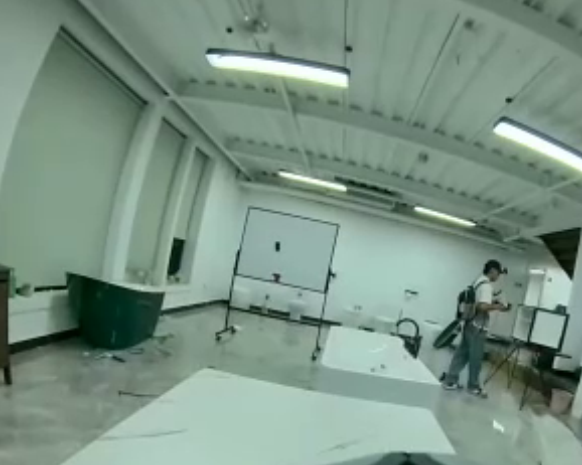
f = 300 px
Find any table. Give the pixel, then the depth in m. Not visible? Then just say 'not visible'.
<220, 439>, 0.5m

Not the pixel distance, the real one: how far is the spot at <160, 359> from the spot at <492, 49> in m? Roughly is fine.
Straight-line distance, the spot at <160, 359> to the spot at <492, 49>: 3.8m.

